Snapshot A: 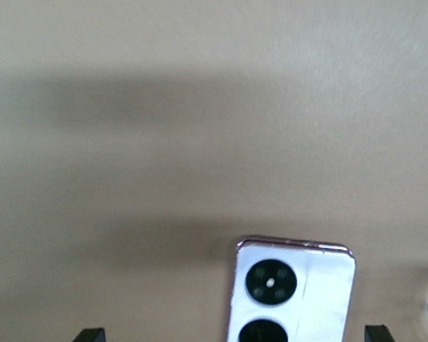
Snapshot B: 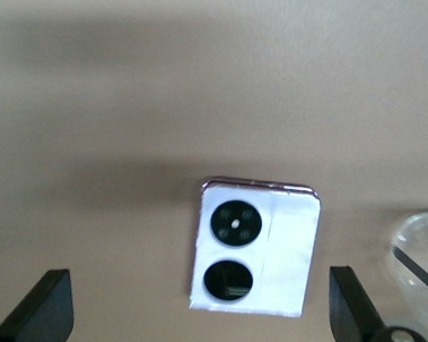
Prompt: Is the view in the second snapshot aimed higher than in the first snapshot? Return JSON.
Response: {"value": "no"}

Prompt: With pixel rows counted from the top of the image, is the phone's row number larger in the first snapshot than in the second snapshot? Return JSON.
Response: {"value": "yes"}

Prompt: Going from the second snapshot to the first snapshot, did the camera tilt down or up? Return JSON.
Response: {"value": "up"}

